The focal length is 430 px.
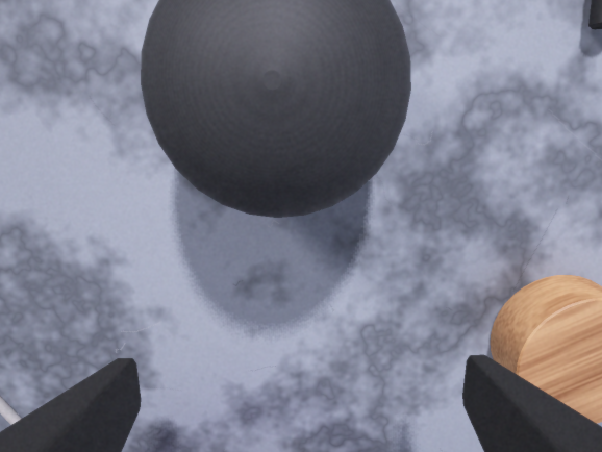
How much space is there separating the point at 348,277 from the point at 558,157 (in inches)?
3.37

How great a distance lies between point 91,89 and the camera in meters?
0.14

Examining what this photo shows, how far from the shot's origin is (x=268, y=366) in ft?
0.56

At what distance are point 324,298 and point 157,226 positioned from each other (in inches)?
2.62

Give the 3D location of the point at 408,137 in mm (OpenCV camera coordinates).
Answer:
(37, -30, 149)

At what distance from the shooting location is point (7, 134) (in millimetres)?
148

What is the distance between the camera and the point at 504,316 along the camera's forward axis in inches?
6.36

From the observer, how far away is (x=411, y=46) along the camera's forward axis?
5.58 inches

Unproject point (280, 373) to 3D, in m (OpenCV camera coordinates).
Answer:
(-0.008, 0.059, 0.172)

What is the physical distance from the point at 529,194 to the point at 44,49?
0.17 m

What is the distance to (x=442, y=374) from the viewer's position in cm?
17.3

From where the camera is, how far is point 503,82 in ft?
0.47

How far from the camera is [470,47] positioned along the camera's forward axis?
0.14m

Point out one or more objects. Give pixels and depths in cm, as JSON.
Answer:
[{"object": "cylinder", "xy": [574, 344], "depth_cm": 14.5}, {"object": "ball", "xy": [276, 91], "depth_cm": 8.1}]
